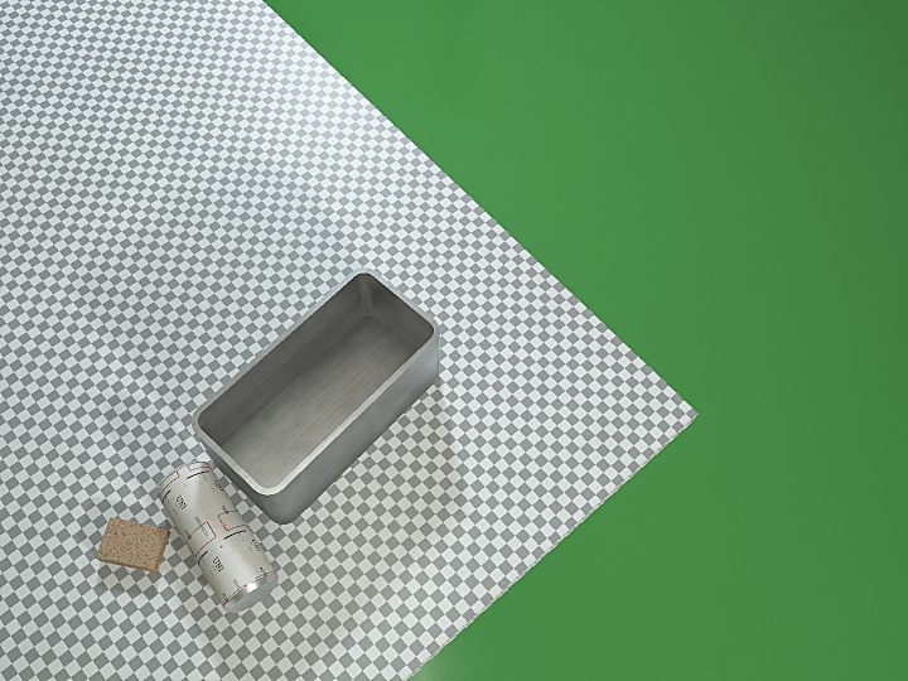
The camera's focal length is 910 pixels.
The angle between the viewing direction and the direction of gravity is 27°.
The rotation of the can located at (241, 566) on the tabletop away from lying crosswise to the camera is 54°.
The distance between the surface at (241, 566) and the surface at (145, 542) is 10.7 cm.
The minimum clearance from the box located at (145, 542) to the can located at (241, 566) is 1.0 cm.
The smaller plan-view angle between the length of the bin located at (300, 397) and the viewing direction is 39°.
